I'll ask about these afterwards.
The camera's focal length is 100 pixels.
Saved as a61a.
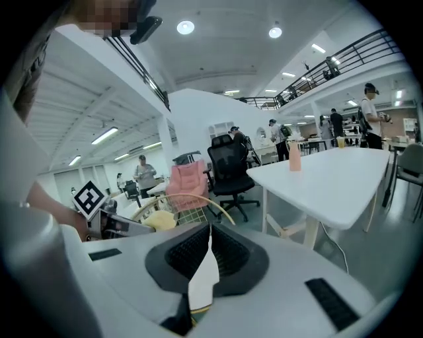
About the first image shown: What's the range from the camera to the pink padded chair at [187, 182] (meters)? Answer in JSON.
{"result_m": 1.73}
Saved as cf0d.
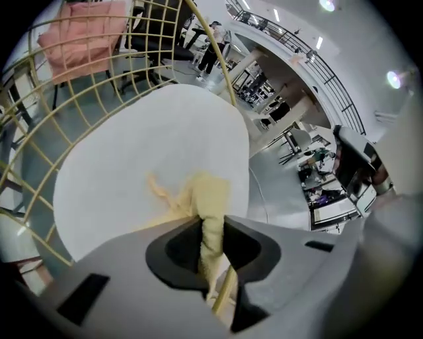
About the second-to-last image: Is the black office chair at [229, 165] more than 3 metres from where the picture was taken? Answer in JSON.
{"result": false}
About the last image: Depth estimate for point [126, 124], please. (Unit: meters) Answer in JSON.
{"result_m": 0.13}
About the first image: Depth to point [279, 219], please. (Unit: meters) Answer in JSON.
{"result_m": 1.04}
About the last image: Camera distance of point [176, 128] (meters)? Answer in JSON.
{"result_m": 0.18}
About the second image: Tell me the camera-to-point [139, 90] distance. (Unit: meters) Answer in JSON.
{"result_m": 0.72}
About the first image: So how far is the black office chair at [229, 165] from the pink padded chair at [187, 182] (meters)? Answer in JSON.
{"result_m": 0.79}
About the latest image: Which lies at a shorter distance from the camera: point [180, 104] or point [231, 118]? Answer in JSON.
{"result": "point [180, 104]"}
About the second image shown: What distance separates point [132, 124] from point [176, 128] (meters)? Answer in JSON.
{"result_m": 0.08}
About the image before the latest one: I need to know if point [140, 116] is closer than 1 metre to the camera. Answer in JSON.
{"result": false}
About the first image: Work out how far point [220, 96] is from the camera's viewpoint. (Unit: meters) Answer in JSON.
{"result_m": 3.23}
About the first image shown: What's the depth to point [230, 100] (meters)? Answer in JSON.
{"result_m": 3.28}
